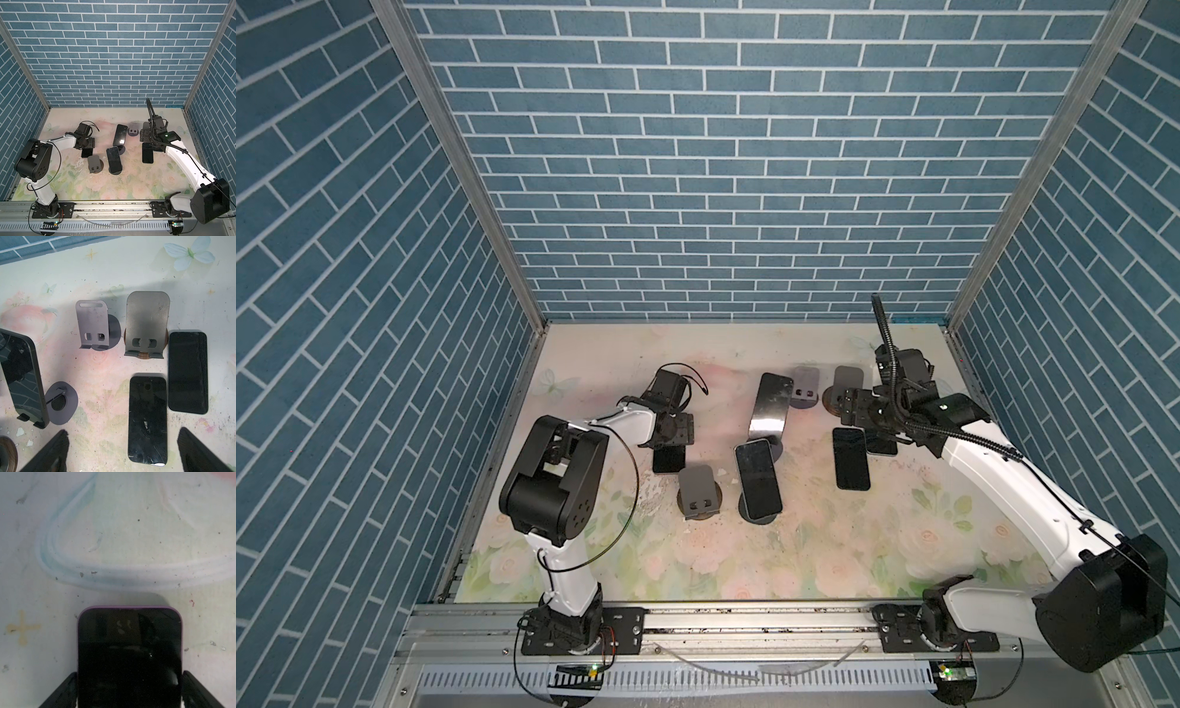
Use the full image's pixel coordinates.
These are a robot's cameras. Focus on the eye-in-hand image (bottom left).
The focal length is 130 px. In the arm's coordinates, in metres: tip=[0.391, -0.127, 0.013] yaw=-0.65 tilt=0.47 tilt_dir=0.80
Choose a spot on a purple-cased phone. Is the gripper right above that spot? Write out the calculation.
Purple-cased phone: pixel (129, 635)
Spot straight below the gripper: (127, 678)
Gap right in the image: about 0.000 m
Gap up in the image: about 0.029 m
Image right, in the arm's axes = (cos(yaw), sin(yaw)) = (cos(-0.65), sin(-0.65)) = (0.796, -0.605)
Image up, in the arm's axes = (-sin(yaw), cos(yaw)) = (0.605, 0.796)
Move = gap right * image right + gap up * image up = 0.000 * (0.796, -0.605) + 0.029 * (0.605, 0.796) = (0.018, 0.023) m
New position = tip + move = (0.391, -0.127) + (0.018, 0.023) = (0.409, -0.104) m
Distance to move = sqrt(0.018^2 + 0.023^2) = 0.029 m
Lined up (within 0.02 m)? 0.029 >= 0.02, so no
